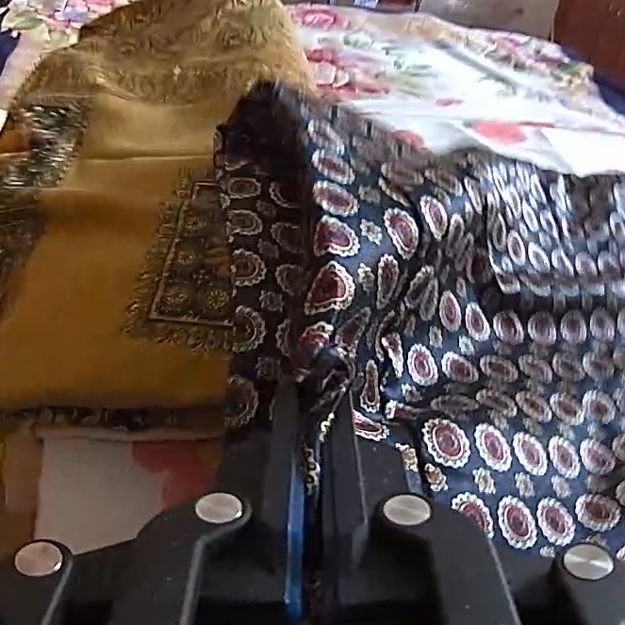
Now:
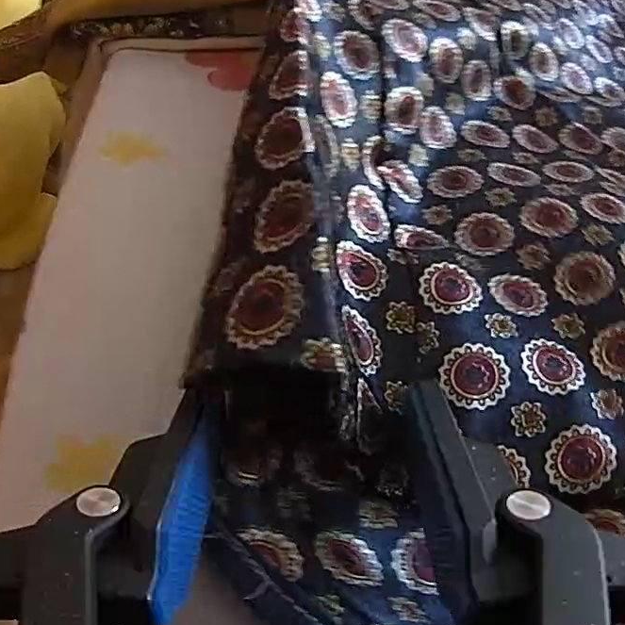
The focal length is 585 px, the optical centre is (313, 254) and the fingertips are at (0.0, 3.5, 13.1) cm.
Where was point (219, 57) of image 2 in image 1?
[171, 452]
